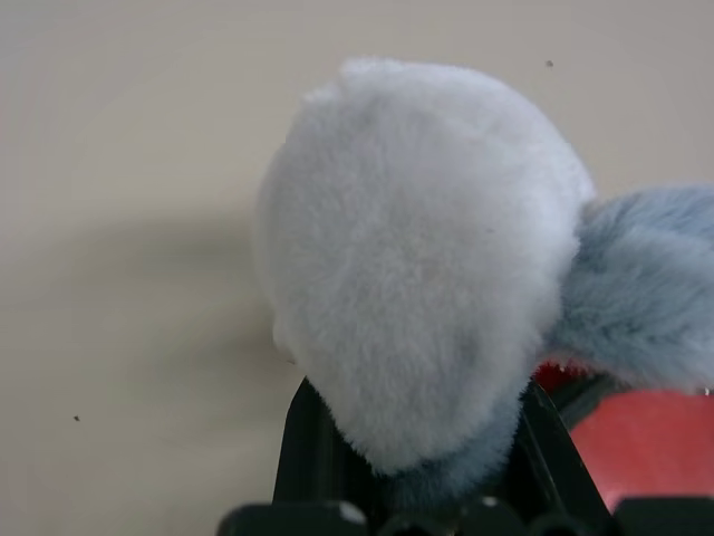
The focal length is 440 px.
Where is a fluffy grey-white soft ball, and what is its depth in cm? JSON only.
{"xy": [417, 258], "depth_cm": 6.0}
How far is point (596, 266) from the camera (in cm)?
6.2
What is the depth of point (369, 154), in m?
0.067
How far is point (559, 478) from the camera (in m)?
0.062
